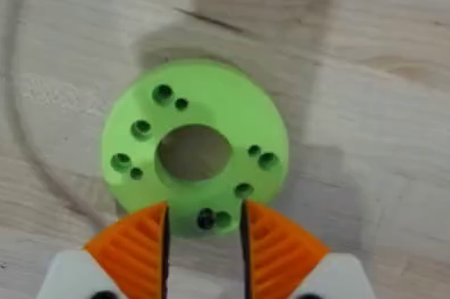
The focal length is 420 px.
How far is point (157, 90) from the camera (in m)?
0.186
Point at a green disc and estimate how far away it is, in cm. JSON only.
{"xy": [197, 93], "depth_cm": 18.4}
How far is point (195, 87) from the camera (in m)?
0.183
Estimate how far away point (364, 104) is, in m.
0.206
